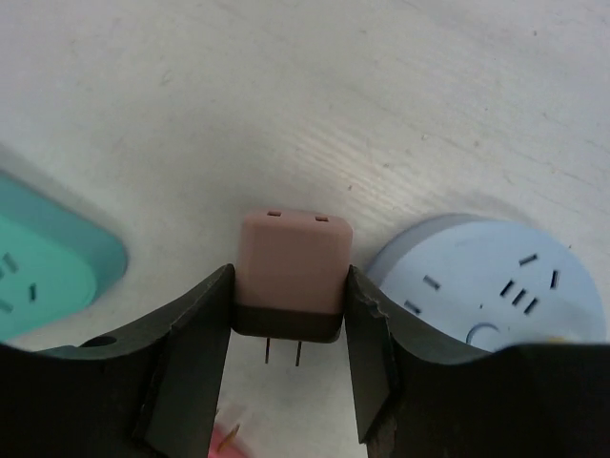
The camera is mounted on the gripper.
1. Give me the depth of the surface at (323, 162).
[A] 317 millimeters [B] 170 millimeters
B
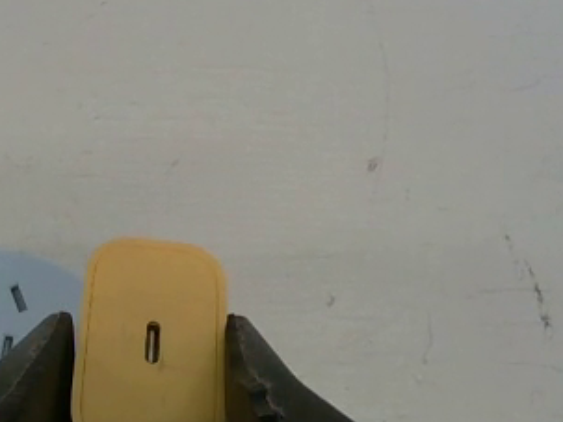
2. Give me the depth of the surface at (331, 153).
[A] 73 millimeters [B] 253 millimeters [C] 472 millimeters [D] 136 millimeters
B
